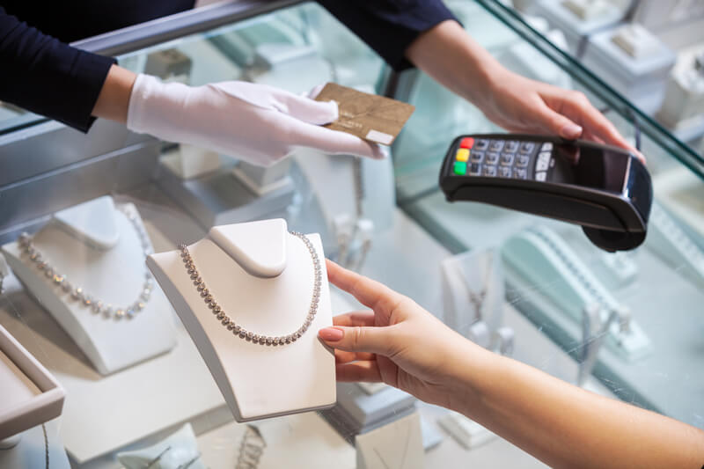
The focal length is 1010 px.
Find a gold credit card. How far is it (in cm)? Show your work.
Position in the image: (366, 113)
Opposite edges: (316, 97), (402, 126)
Apparent span = √((402 − 316)² + (126 − 97)²) = 91 px
Actual span ≈ 8.1 cm
Depth = focal length × actual span ÷ apparent span = 1010 × 8.1 ÷ 91 = 89.9 cm
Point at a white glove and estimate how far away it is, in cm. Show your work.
Position in the image: (239, 119)
Opposite edges: (130, 103), (380, 149)
Apparent span = √((380 − 130)² + (149 − 103)²) = 254 px
Actual span ≈ 21.7 cm
Depth = focal length × actual span ÷ apparent span = 1010 × 21.7 ÷ 254 = 86.3 cm
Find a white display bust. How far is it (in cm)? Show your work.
Position in the image: (260, 307)
Opposite edges: (214, 228), (300, 411)
Apparent span = √((300 − 214)² + (411 − 228)²) = 202 px
Actual span ≈ 14.3 cm
Depth = focal length × actual span ÷ apparent span = 1010 × 14.3 ÷ 202 = 71.5 cm
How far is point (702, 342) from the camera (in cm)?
95.8
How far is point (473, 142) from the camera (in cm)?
98.9
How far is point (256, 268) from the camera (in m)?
0.699
